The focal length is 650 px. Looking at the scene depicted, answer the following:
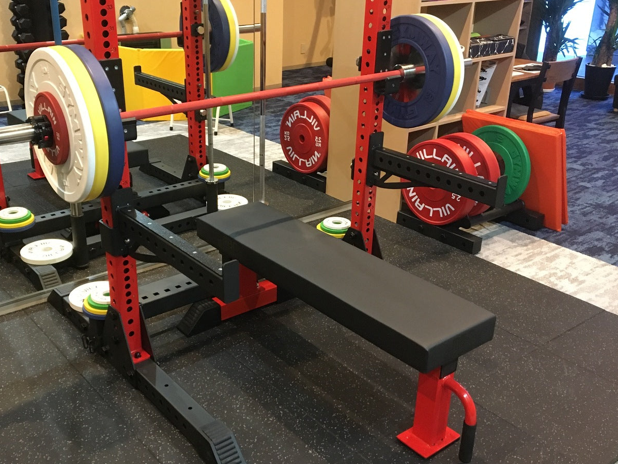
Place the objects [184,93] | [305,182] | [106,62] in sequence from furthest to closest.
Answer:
[305,182]
[184,93]
[106,62]

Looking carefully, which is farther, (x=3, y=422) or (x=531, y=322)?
(x=531, y=322)

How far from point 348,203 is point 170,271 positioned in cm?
126

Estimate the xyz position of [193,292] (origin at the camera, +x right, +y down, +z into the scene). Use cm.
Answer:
(-45, 24, 251)

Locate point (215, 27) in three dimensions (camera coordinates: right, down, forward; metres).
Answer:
(-0.48, -1.04, 3.27)

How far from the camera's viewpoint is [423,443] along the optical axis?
6.31 feet

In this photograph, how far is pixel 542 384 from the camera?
224 cm

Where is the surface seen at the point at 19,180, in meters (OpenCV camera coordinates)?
(-1.70, -0.30, 3.70)

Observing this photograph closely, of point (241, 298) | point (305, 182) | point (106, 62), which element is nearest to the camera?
point (106, 62)

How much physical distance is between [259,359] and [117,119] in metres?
1.09

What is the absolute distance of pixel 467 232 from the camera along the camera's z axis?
135 inches

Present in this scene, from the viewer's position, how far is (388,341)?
1.75 meters

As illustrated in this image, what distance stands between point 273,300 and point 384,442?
878 mm

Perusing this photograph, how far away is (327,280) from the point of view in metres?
1.96

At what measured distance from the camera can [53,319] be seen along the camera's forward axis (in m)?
2.52

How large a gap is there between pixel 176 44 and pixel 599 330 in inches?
94.9

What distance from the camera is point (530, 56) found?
7559mm

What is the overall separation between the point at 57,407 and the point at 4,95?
61.5 inches

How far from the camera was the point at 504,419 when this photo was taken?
207cm

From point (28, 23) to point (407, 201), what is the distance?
6.64ft

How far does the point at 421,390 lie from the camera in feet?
6.06

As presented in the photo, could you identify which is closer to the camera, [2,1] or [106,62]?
[106,62]
